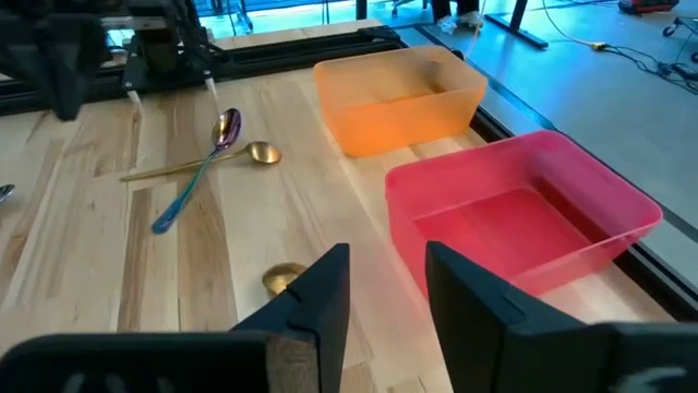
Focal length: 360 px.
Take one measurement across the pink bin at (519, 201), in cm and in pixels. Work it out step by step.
Physical size ≈ 19.5 cm
Edges: (397, 248), (635, 188)
Size in the image = √((635 - 397)² + (248 - 188)²) = 245 px
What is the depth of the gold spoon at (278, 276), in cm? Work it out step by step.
Physical size ≈ 3.0 cm
Edges: (266, 288), (293, 263)
Size in the image = √((293 - 266)² + (288 - 263)²) = 37 px
Distance from the camera = focal length × physical size / size in the image = 360 × 3.0 / 37 = 29.2 cm
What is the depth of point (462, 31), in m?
3.02
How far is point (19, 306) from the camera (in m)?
0.28
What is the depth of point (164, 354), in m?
0.04
